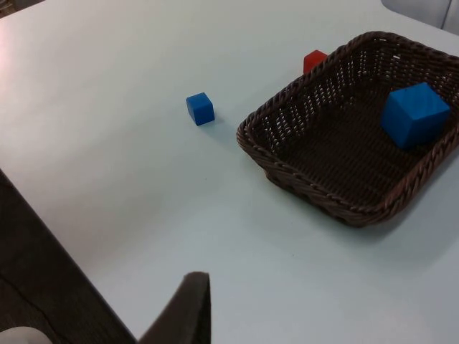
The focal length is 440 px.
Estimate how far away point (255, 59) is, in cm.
68.9
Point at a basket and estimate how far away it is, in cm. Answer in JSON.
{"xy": [316, 137], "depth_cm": 54.2}
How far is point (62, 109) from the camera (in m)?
0.631
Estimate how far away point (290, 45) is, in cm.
71.0
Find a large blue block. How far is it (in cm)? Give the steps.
Location: (414, 114)
Edge pixels: (390, 93), (435, 137)
Apparent size = sqrt((435 - 390)^2 + (137 - 93)^2) = 63 px
Physical size ≈ 7.3 cm
Depth = focal length * physical size / apparent size = 440 * 7.3 / 63 = 51.0 cm
